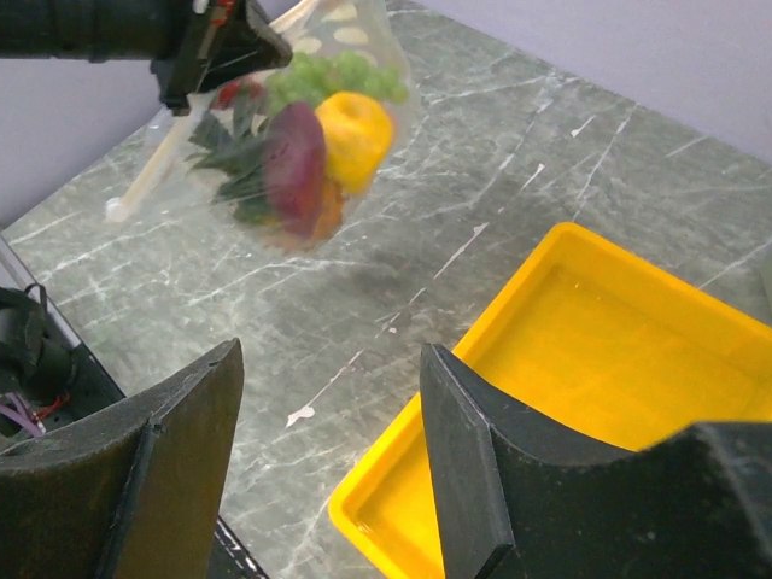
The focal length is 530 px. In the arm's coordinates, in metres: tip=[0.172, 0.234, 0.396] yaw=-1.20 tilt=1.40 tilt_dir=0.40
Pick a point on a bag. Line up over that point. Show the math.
Bag: at (269, 159)
Going straight down, the gripper lands at: (414, 515)
Error right in the picture ≈ -0.079 m
Error up in the picture ≈ 0.216 m
Picture right, in the arm's axes = (cos(yaw), sin(yaw)) = (cos(-1.20), sin(-1.20)) = (0.362, -0.932)
Picture up, in the arm's axes = (-sin(yaw), cos(yaw)) = (0.932, 0.362)
Move = error right * picture right + error up * picture up = -0.079 * (0.362, -0.932) + 0.216 * (0.932, 0.362) = (0.173, 0.152) m
Target = tip + move = (0.172, 0.234) + (0.173, 0.152) = (0.345, 0.386) m
Distance to move = sqrt(0.173^2 + 0.152^2) = 0.230 m
Lined up to begin with (within 0.02 m)? 0.230 >= 0.02, so no
